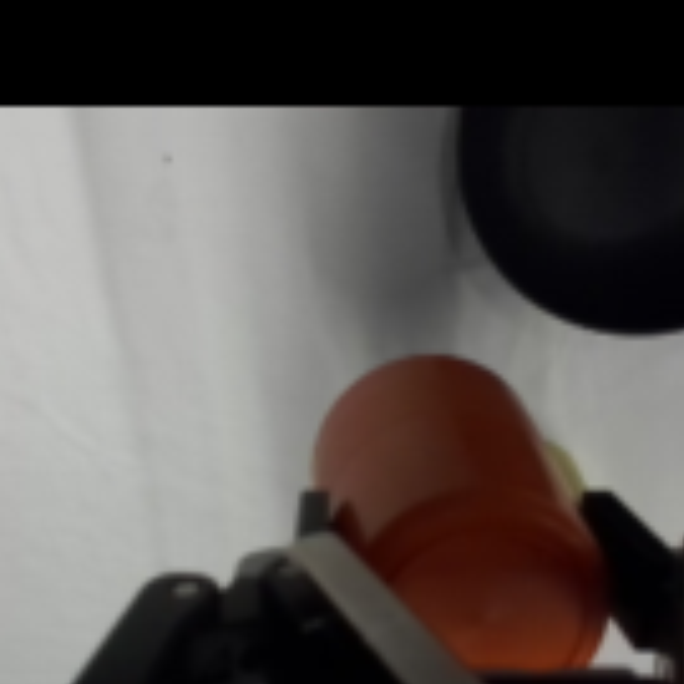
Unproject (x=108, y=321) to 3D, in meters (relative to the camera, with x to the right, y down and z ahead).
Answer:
(-0.139, -0.012, 0.371)

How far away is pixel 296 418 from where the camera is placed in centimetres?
37.4

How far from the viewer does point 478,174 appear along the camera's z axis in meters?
0.312

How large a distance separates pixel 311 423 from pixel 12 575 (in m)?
0.237

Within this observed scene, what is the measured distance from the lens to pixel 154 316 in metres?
0.369

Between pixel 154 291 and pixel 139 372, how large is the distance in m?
0.051

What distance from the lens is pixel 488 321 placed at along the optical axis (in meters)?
0.359

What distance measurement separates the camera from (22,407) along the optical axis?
38.2 centimetres

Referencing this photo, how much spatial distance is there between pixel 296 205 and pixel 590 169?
15.8cm

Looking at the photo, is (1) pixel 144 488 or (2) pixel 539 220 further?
(1) pixel 144 488

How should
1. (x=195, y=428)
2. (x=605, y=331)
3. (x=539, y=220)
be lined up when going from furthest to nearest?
(x=195, y=428) > (x=539, y=220) > (x=605, y=331)

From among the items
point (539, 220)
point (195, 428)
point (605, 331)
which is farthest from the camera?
point (195, 428)

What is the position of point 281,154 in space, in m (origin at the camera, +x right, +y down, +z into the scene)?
(-0.033, -0.101, 0.351)

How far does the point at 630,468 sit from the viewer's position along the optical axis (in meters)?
0.368

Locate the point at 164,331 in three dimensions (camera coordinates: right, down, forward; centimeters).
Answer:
(-10.6, -0.6, 37.0)

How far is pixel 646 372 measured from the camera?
359 millimetres

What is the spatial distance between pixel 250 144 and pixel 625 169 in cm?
20.0

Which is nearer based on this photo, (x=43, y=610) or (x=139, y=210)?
(x=139, y=210)

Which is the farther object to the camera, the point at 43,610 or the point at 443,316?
the point at 43,610

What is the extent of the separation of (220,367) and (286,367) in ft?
0.132

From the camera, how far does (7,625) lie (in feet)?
1.339

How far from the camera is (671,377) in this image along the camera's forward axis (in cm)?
35.9

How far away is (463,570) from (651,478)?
0.301m
